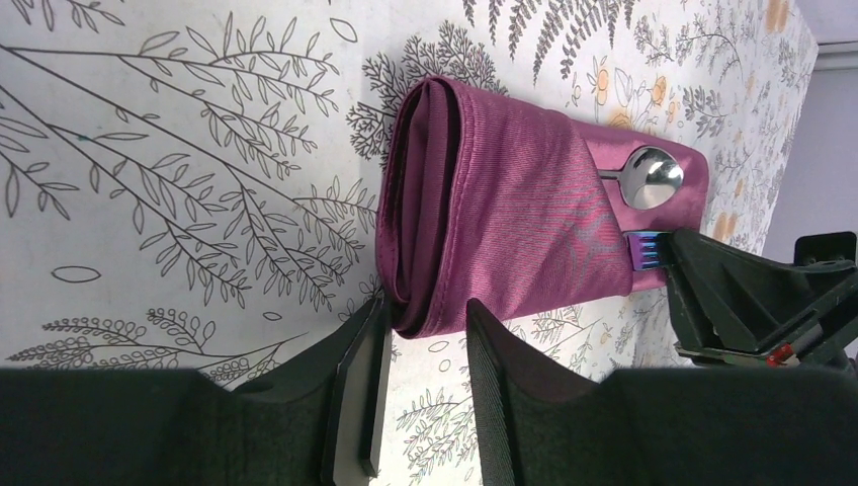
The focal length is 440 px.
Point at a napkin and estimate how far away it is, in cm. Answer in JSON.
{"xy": [505, 220], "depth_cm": 15.3}
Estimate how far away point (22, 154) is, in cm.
8.3
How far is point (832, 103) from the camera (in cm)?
58.5
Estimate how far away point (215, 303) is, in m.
0.114
